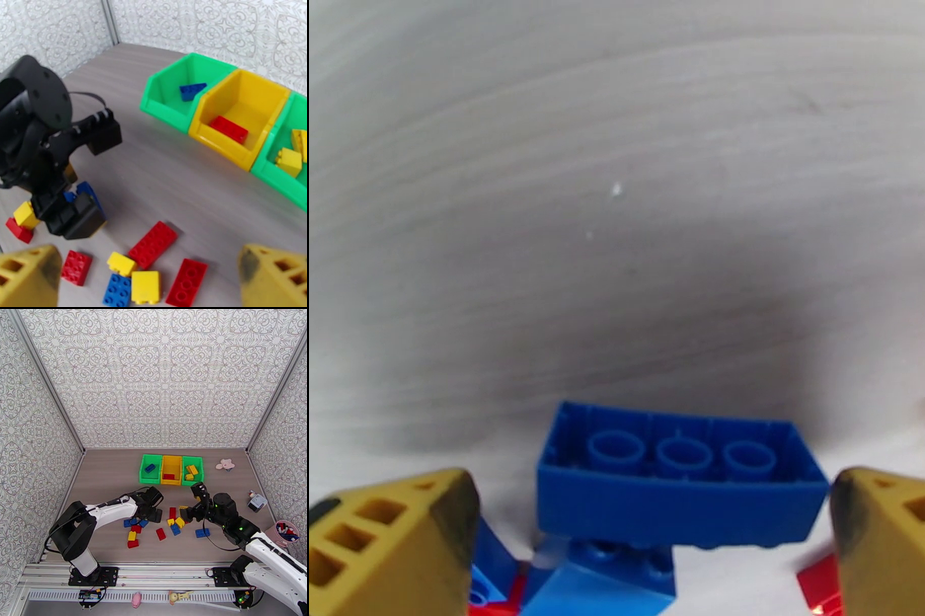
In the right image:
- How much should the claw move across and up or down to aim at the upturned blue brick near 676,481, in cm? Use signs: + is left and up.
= (-0.4, 1.7)
